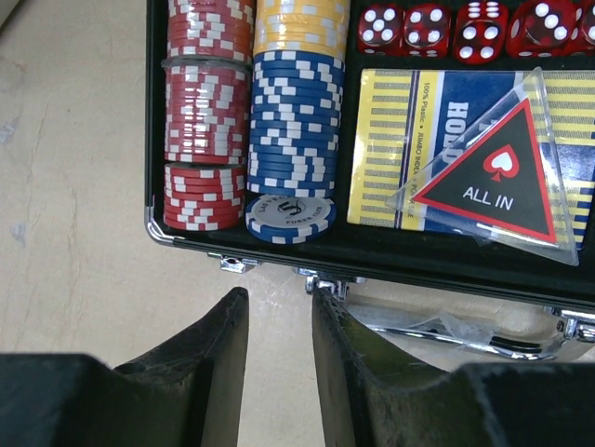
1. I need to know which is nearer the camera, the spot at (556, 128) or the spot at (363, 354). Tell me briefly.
Going with the spot at (363, 354).
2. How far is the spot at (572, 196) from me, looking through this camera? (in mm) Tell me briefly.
The depth is 153 mm.
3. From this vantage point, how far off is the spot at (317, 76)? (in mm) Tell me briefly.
Estimated at 161 mm.
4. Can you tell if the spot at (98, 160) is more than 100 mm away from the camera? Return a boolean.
True
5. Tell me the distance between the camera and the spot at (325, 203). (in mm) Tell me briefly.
It's about 179 mm away.
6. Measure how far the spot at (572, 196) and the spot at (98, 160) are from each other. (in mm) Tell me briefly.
Around 249 mm, point to point.
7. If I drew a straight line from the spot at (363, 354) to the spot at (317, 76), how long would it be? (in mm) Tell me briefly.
Straight line: 115 mm.
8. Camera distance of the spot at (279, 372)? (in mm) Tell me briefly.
Close to 233 mm.
